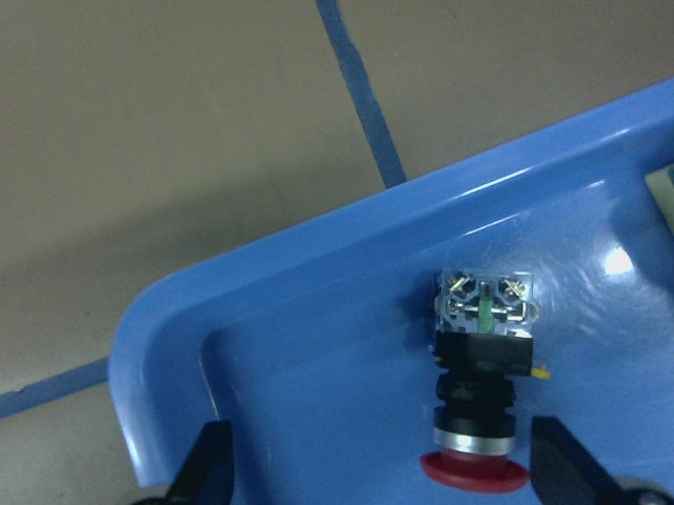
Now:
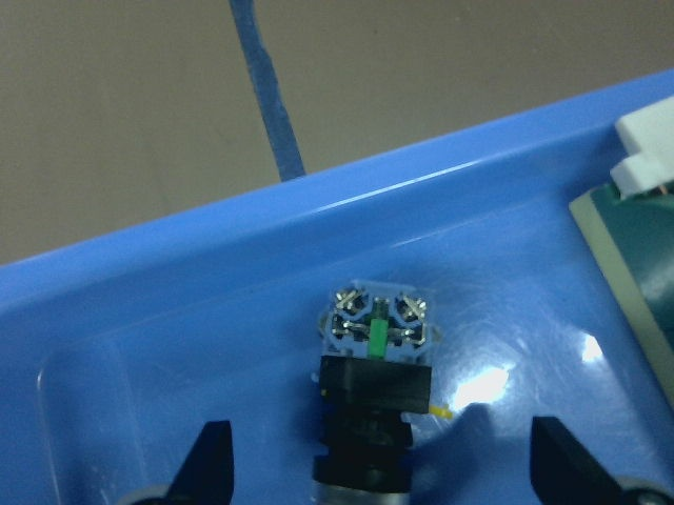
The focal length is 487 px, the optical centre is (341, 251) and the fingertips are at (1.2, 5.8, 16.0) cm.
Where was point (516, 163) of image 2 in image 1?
[599, 150]
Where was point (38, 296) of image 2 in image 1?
[202, 298]
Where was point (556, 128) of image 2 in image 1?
[638, 116]
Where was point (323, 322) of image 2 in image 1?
[439, 305]
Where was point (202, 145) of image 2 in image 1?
[306, 144]
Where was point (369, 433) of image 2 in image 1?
[479, 391]
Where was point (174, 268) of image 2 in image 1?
[304, 264]
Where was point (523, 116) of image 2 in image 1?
[606, 107]
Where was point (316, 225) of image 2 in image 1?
[422, 220]
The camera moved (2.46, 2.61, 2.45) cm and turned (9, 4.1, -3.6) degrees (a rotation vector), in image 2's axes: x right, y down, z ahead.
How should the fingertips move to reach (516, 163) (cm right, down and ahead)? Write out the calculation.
Match in image 1: (599, 150)
Lens distortion: small
Without the rotation = (599, 150) rotated by (-9, -4.1, 3.6) degrees = (555, 244)
Parallax in y = 244 - 163 = 81 px
Pixels from centre = 244 - 251 = -7 px
Depth = (focal length * move down - pixels from centre * move ahead) / parallax = (487 * 2.61 - (-7) * 2.45) / 81 = (1271.07 - (-17.15)) / 81 = 1288.22 / 81 = 15.9 cm
Right of the camera = (x - centre x) * depth / focal length = (516 - 341) * 15.9 / 487 = 5.7 cm
Down from the camera = (y - centre y) * depth / focal length = (163 - 251) * 15.9 / 487 = -2.9 cm
Offset = (right, down, depth) - fingertips = (5.7, -2.9, 15.9) - (1.2, 5.8, 16.0) = (4.5, -8.7, -0.1) cm
Between the fingers? no
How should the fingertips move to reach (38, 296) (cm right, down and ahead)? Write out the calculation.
Match in image 1: (202, 298)
Lens distortion: small
Without the rotation = (202, 298) rotated by (-9, -4.1, 3.6) degrees = (154, 369)
Parallax in x = 154 - 38 = 116 px
Pixels from centre = 154 - 341 = -187 px
Depth = (focal length * move right - pixels from centre * move ahead) / parallax = (487 * 2.46 - (-187) * 2.45) / 116 = (1198.02 - (-458.15)) / 116 = 1656.17 / 116 = 14.3 cm
Right of the camera = (x - centre x) * depth / focal length = (38 - 341) * 14.3 / 487 = -8.9 cm
Down from the camera = (y - centre y) * depth / focal length = (296 - 251) * 14.3 / 487 = 1.3 cm
Offset = (right, down, depth) - fingertips = (-8.9, 1.3, 14.3) - (1.2, 5.8, 16.0) = (-10.1, -4.5, -1.7) cm
Between the fingers? no
